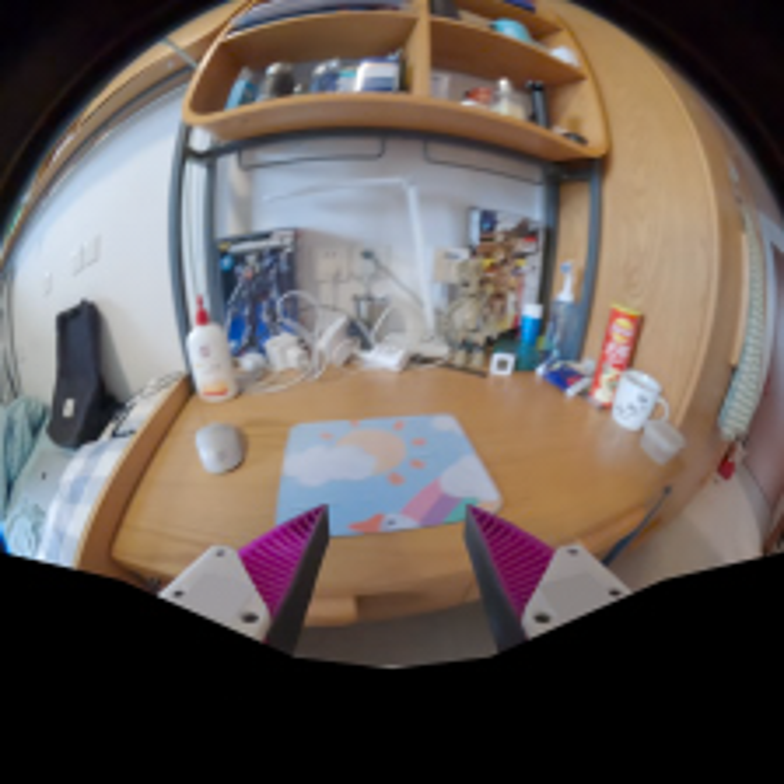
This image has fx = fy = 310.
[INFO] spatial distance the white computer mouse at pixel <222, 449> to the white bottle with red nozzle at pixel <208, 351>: 0.183 m
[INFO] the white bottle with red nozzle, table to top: 0.112 m
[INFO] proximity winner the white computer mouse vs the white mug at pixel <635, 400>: The white computer mouse
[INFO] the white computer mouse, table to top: 0.023 m
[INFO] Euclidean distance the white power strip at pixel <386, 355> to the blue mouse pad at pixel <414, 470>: 0.294 m
